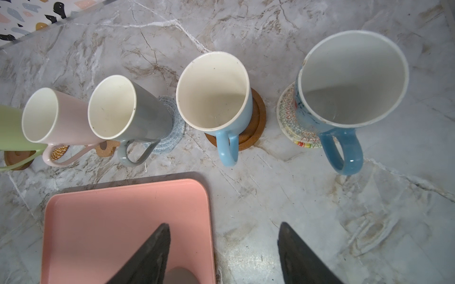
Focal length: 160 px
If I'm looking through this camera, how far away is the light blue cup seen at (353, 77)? about 17.7 cm
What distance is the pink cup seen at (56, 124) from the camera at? about 23.4 cm
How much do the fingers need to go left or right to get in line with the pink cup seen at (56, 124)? left 24.3 cm
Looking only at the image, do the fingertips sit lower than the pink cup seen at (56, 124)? yes
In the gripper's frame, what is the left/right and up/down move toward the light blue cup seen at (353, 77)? right 14.6 cm and up 6.7 cm
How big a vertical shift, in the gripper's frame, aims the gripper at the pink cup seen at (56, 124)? up 0.2 cm
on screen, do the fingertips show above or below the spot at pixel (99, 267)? above
